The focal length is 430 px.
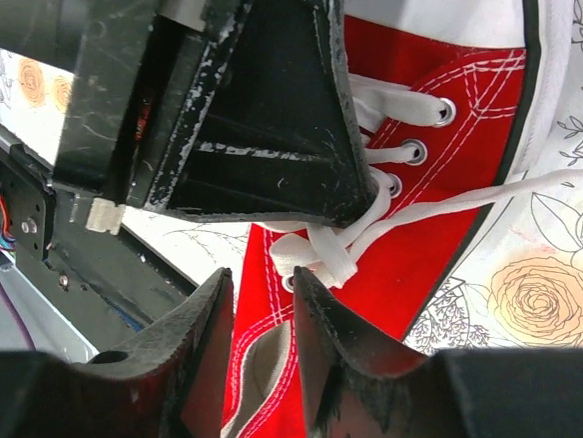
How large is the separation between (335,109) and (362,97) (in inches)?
1.26

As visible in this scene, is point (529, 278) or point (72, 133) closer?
point (72, 133)

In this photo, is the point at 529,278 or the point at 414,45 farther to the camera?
the point at 529,278

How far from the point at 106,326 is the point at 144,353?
30.4 cm

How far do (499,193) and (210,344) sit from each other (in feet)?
0.344

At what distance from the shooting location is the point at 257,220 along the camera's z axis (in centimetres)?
13.3

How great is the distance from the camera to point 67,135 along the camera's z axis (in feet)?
0.264

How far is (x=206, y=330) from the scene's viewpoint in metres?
0.092

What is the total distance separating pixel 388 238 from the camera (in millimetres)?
165

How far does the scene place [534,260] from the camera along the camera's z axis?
0.173 meters

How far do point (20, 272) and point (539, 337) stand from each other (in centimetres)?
43.3

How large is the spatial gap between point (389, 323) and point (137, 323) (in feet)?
0.711

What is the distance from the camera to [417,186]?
0.508 feet

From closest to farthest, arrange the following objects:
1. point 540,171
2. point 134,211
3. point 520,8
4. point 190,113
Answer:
point 190,113 < point 520,8 < point 540,171 < point 134,211

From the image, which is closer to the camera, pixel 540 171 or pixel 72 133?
pixel 72 133

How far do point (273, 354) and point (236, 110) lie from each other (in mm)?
118

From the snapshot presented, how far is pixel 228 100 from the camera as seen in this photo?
0.104m

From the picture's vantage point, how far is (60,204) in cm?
34.1

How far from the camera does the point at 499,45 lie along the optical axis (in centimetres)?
12.6

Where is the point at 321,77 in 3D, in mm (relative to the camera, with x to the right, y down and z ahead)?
(8, -36, 111)

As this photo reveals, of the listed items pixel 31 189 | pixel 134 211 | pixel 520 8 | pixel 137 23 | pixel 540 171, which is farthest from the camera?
pixel 31 189

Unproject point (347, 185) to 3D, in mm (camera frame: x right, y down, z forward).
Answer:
(18, -11, 140)

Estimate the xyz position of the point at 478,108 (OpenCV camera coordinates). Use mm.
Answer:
(57, -34, 135)
